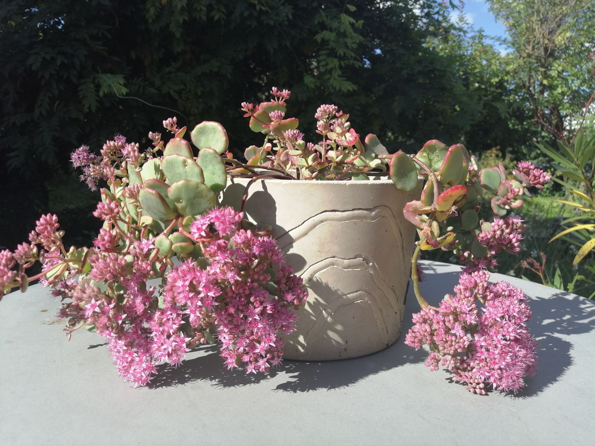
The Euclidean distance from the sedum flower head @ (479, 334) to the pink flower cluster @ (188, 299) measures 19.0 cm.
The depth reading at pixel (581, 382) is 48.6 cm.
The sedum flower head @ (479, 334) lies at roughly 47.6 cm from the camera.
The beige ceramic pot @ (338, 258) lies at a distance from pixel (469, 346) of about 10.5 cm.
